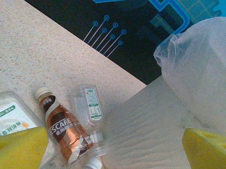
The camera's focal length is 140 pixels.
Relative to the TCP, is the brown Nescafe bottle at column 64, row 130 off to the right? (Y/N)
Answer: N
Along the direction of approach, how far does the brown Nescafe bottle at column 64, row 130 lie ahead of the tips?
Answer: approximately 4.6 in
